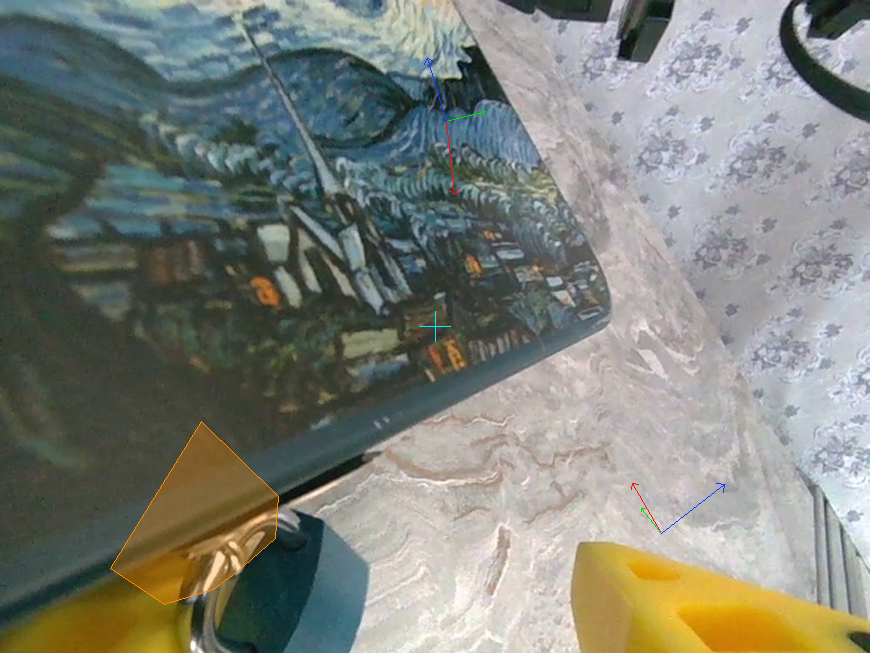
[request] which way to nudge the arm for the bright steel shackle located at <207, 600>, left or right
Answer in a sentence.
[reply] Relative to the end effector, the bright steel shackle located at <207, 600> falls on the left.
